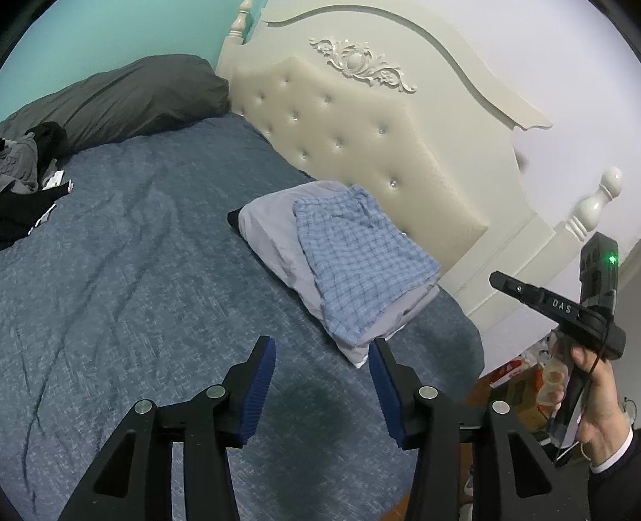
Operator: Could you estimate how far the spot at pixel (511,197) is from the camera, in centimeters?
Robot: Estimated at 44.6 centimeters.
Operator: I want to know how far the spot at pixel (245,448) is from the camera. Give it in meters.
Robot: It's about 0.268 meters away.
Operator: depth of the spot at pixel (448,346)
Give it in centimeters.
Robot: Close to 49.2 centimeters.
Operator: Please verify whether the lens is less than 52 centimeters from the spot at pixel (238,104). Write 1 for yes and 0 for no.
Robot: 0
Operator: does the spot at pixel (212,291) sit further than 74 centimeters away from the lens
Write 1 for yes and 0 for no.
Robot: 0
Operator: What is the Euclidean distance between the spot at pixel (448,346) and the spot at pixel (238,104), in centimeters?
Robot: About 110.8 centimeters apart.
